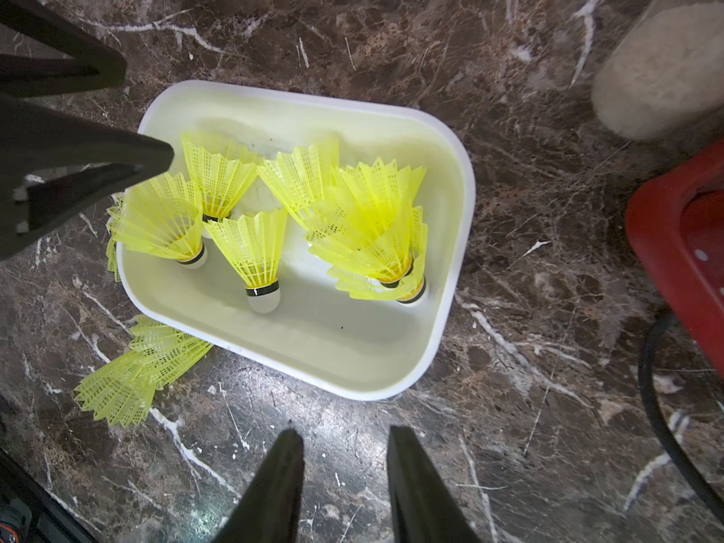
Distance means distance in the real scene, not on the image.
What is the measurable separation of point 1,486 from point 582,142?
2.200 feet

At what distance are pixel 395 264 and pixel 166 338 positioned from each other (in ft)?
0.67

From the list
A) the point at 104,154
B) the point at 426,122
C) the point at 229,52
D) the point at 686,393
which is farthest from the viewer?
the point at 229,52

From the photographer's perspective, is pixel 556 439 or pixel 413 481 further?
pixel 556 439

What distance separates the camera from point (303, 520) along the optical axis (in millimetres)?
263

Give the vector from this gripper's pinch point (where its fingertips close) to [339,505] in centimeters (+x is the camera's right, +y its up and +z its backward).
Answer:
(-1.5, -13.3, -16.0)

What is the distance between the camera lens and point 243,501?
0.214 feet

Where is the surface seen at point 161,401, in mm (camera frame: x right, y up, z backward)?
(-203, -123, -297)

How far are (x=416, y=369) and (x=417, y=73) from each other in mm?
205

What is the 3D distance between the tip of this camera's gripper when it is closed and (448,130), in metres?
0.15

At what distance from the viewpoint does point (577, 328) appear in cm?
21.6

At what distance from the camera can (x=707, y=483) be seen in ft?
0.52

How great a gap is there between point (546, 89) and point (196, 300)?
0.31m

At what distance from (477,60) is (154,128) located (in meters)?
0.24

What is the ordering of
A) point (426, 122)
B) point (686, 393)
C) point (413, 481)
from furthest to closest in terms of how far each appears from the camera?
point (686, 393), point (426, 122), point (413, 481)

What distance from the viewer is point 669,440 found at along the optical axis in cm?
17.2

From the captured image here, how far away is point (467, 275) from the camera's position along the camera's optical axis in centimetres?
23.1

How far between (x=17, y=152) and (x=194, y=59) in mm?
259

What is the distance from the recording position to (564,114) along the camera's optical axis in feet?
0.71

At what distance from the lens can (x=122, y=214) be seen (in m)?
0.22

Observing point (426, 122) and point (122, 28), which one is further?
point (122, 28)

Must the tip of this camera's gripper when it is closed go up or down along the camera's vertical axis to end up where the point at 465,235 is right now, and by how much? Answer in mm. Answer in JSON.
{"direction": "up", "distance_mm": 69}

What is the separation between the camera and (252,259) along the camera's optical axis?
0.734ft

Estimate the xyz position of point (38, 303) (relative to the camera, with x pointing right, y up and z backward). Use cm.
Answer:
(-38.0, -3.5, -33.6)

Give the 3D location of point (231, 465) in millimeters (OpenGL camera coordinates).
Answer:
(-122, -169, -279)

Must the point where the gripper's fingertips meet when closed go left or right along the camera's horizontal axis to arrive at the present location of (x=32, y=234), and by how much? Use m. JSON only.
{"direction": "left", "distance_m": 0.131}

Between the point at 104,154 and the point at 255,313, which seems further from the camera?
the point at 255,313
